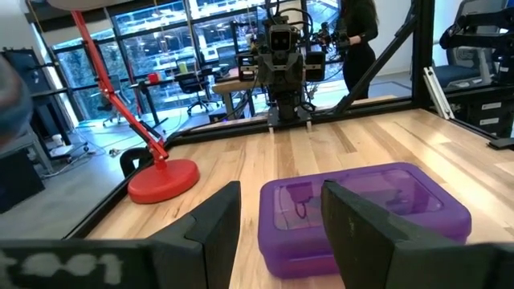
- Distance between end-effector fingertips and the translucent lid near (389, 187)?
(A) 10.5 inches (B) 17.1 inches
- A
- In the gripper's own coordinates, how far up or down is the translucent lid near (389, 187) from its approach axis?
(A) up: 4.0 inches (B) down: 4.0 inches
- B
